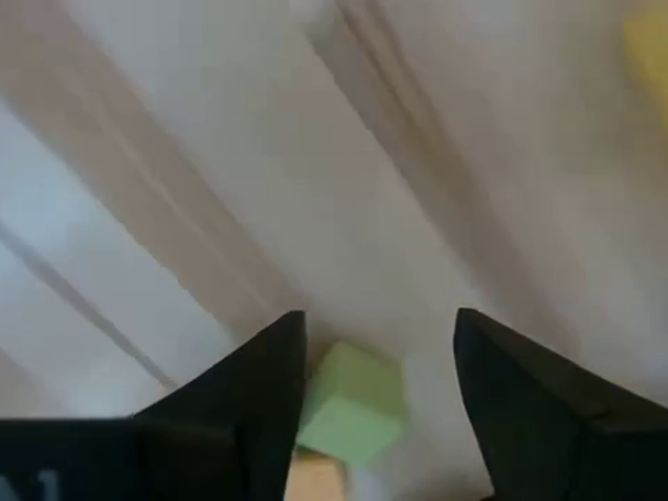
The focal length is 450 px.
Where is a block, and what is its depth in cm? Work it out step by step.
Pixel: (354, 423)
Endpoints: (337, 457), (378, 356)
Size in pixels = sqrt((378 - 337)^2 + (457 - 356)^2) = 109 px
Actual size: about 3.9 cm
Distance = focal length * actual size / size in pixels = 450 * 3.9 / 109 = 16.1 cm
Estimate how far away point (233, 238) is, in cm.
15.8
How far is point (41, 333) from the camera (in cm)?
18.3
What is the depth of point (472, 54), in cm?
12.7
